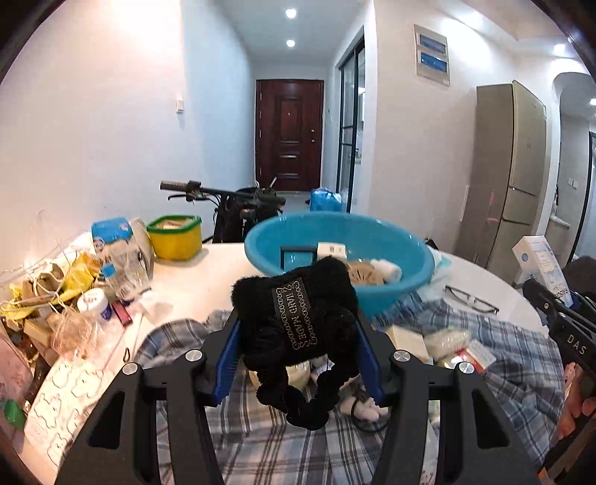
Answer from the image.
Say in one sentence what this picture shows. A gripper holds a fuzzy black item with a label above a cluttered white table in a home.
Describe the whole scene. A white table is crowded with a blue basin, a yellow tub, a plaid cloth, glasses and many small packages, and a gripper in front holds a fuzzy black item. Behind the table are bicycle handlebars, white walls and a hallway leading to a dark reddish-brown door. A tall grey cabinet or fridge stands on the right, and part of another gripper and a hand show at the right edge.
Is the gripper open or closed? Partly open, around an item
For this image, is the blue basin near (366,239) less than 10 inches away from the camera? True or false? false
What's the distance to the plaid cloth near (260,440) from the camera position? I'd estimate 6.9 inches.
